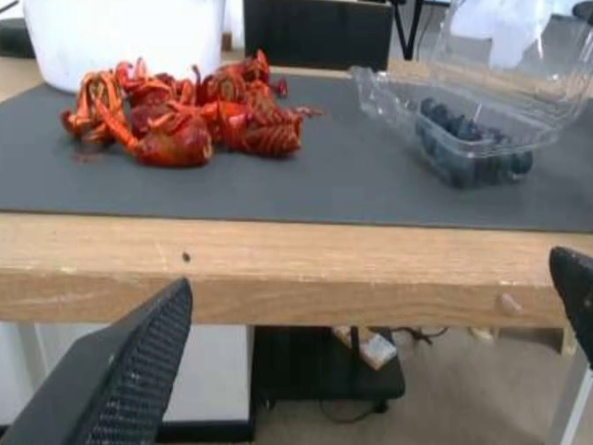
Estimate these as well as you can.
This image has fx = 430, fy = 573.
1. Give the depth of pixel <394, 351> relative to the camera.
Around 126.4 cm.
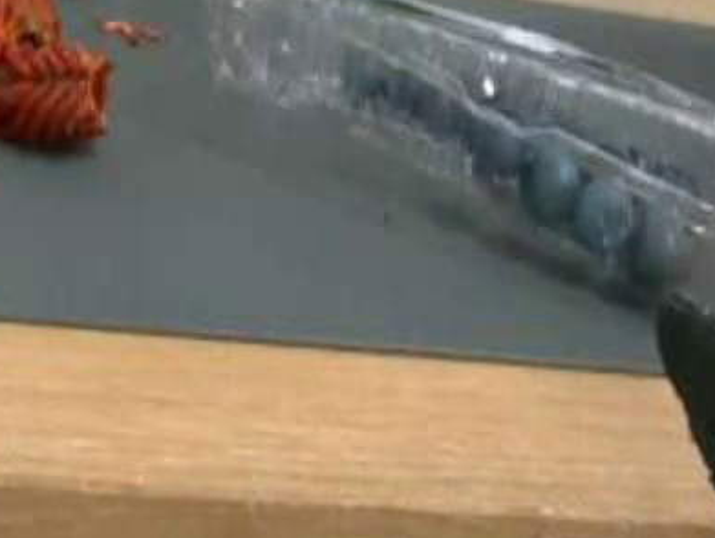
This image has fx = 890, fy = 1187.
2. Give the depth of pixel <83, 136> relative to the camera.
Around 29.4 cm.
